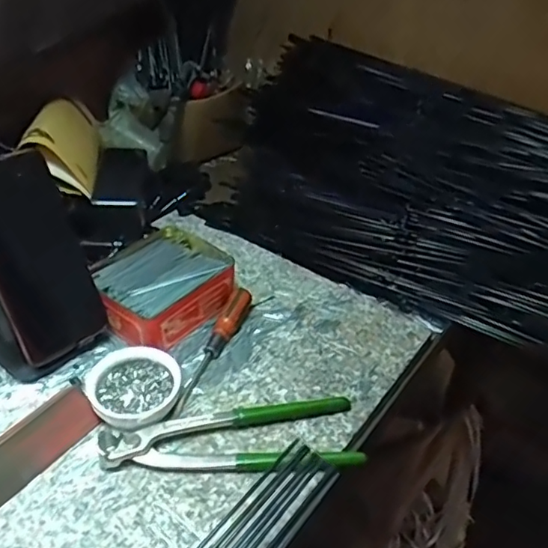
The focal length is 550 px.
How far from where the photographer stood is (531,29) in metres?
0.701

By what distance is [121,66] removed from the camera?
0.779 meters

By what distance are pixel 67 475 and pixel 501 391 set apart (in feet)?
3.539

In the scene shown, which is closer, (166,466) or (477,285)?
(166,466)

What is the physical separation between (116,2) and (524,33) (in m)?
0.536

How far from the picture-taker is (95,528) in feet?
1.245

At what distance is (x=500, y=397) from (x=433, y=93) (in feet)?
2.641

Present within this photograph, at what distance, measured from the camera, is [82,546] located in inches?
14.53

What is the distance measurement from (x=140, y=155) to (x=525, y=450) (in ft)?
3.657

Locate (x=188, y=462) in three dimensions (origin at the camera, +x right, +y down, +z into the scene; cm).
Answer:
(-6.5, 14.4, 42.2)

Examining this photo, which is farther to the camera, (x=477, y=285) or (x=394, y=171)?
(x=394, y=171)

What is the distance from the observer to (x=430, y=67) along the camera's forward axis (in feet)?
3.164

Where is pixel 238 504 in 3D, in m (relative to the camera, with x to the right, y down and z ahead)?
(-0.026, 0.166, 0.400)

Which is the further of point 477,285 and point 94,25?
point 94,25

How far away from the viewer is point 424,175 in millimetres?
668

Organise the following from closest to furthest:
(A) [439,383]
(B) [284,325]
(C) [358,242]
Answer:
(B) [284,325] < (C) [358,242] < (A) [439,383]

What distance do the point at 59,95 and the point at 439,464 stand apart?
818mm

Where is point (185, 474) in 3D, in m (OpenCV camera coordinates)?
(-0.066, 0.150, 0.415)

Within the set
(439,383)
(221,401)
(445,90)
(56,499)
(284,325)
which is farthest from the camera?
(439,383)

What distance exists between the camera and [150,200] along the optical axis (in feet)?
2.274

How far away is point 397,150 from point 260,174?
0.183m

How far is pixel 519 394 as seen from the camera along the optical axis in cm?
123.4

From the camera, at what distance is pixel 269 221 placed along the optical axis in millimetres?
691
